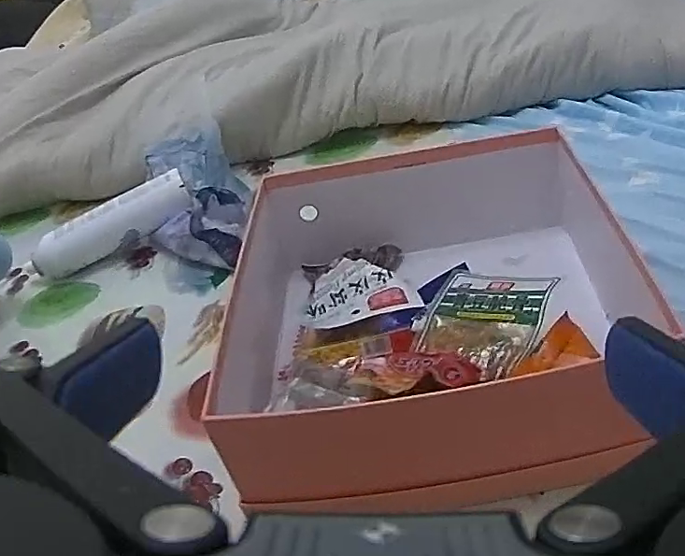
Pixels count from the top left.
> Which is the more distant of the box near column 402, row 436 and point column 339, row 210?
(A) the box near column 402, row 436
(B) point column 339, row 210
(B) point column 339, row 210
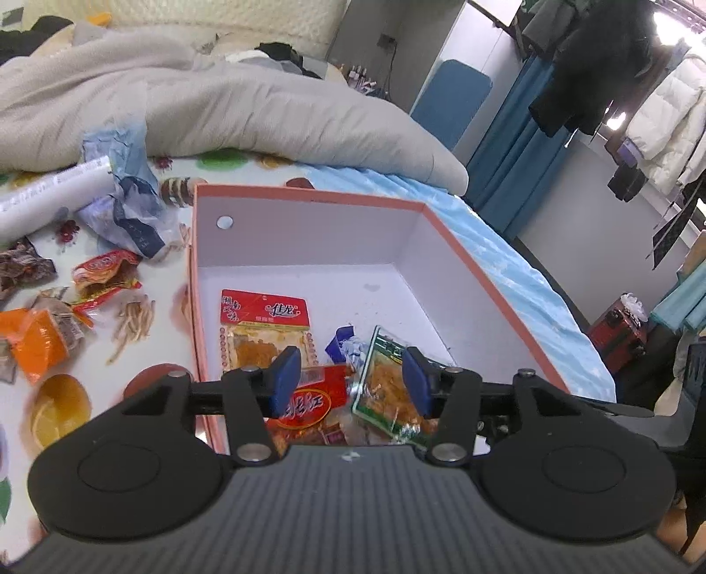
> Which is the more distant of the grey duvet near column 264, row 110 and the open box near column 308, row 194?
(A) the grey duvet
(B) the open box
(A) the grey duvet
